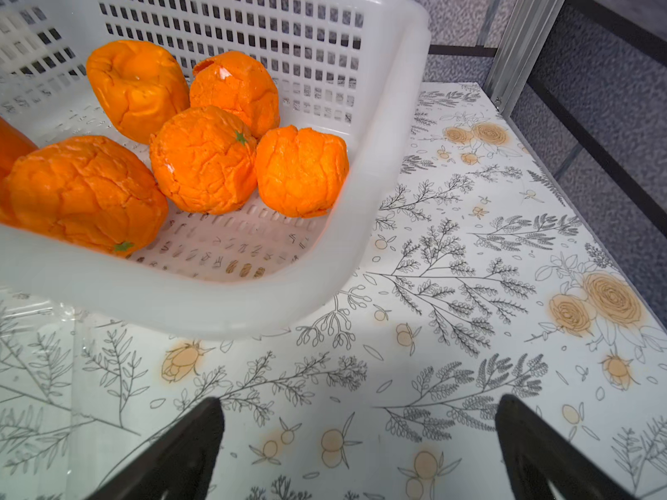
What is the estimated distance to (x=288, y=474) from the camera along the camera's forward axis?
0.134 metres

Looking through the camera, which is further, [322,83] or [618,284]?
[322,83]

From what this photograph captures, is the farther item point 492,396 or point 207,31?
point 207,31

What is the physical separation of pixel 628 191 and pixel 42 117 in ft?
1.813

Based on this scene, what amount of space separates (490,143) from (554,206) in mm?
95

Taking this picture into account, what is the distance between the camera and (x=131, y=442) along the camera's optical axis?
0.465 feet

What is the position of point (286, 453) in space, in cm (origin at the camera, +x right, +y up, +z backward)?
(-2.2, -9.3, -13.8)

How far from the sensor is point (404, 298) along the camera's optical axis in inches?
7.34

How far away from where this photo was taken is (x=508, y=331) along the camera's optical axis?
0.173 meters

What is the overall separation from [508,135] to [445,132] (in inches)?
2.99

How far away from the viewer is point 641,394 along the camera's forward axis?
0.497 ft

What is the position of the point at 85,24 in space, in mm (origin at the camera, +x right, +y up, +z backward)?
(-230, 197, -284)

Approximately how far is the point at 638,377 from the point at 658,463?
4.3 cm

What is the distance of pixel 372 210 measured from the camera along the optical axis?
0.087 meters

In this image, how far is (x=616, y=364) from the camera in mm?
161

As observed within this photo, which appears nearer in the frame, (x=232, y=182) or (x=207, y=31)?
(x=232, y=182)

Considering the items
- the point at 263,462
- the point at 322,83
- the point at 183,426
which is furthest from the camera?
the point at 322,83

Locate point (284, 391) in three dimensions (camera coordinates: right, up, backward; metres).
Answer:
(-0.025, -0.071, -0.154)

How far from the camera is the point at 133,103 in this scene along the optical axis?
22.3cm

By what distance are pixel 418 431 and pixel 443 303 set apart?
7.5 cm

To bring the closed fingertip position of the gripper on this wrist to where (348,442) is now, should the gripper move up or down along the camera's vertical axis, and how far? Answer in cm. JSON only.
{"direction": "down", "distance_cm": 3.9}

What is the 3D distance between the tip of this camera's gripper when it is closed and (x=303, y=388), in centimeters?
6.8

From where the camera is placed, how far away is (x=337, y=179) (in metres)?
0.182

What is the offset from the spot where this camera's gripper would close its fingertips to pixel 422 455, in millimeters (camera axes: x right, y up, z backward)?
(37, -45, -42)

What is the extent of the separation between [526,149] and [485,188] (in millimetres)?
92

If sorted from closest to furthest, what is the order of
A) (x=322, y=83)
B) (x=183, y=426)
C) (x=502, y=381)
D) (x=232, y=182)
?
1. (x=183, y=426)
2. (x=502, y=381)
3. (x=232, y=182)
4. (x=322, y=83)

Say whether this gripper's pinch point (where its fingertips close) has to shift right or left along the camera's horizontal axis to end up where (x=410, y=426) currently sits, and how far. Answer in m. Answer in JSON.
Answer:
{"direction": "right", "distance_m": 0.033}
